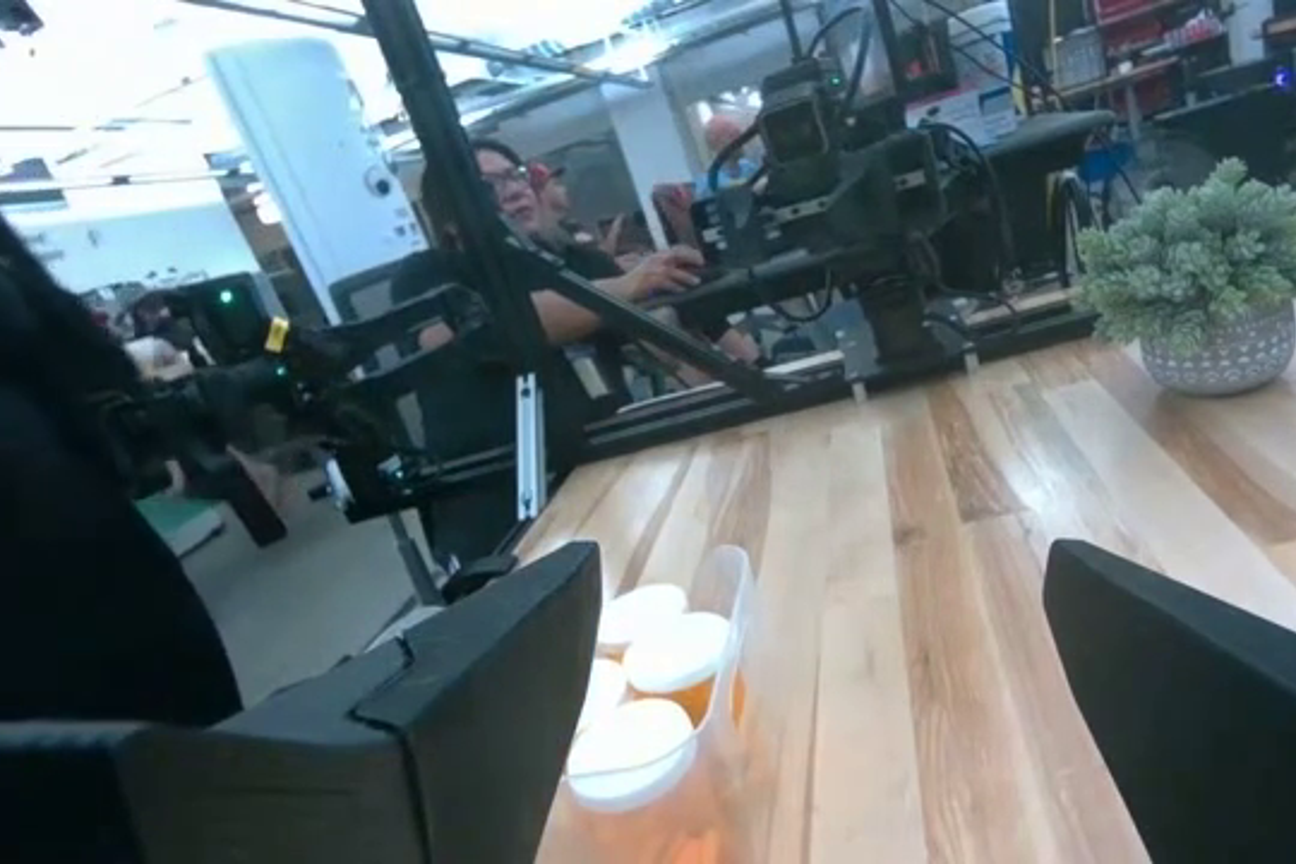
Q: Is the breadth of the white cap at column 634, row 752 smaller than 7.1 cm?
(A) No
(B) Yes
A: B
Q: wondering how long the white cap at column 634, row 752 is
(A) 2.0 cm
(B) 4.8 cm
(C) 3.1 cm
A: B
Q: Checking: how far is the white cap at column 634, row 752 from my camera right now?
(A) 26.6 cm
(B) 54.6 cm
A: A
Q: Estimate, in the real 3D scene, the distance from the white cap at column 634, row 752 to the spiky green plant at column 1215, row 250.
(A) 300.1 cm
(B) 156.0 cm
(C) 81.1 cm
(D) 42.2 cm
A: D
